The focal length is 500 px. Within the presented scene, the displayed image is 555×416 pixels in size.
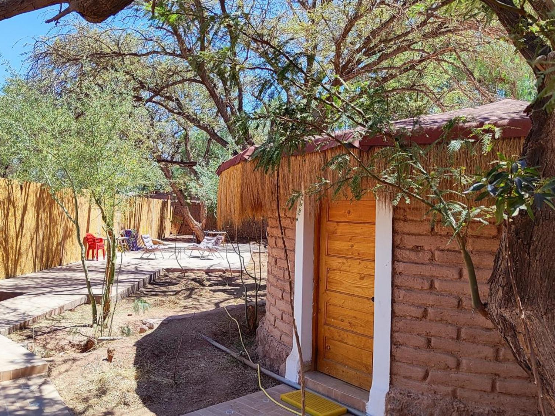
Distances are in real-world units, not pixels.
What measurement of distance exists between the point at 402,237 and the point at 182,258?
45.9ft

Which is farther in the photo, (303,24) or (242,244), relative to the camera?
(242,244)

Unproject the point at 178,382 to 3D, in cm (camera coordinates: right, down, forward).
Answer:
(-109, 193, 548)

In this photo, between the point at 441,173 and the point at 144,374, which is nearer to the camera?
the point at 441,173

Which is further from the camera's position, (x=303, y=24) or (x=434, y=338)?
(x=303, y=24)

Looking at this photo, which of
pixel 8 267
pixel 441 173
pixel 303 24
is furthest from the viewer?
pixel 8 267

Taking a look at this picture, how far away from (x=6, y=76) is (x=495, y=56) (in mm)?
9133

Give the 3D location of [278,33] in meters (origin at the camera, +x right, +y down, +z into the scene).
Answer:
(0.01, -3.12, 8.89)

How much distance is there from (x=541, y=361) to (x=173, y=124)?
1690cm

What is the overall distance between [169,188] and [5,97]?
36.0 feet

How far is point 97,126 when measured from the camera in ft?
25.6

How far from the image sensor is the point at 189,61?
11.8ft

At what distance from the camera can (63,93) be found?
10491mm

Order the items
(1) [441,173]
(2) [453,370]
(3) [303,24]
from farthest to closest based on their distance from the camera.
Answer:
(3) [303,24] → (2) [453,370] → (1) [441,173]

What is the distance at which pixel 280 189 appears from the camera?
16.7ft

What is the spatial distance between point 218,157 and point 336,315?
2082 cm

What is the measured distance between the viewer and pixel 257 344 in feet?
20.8

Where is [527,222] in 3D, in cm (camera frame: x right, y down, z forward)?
(128, 7, 257)

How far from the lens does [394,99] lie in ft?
16.4

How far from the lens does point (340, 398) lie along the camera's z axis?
4735mm

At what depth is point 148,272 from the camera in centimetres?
1351

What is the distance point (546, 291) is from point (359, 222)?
2.64 metres

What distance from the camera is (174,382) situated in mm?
5424
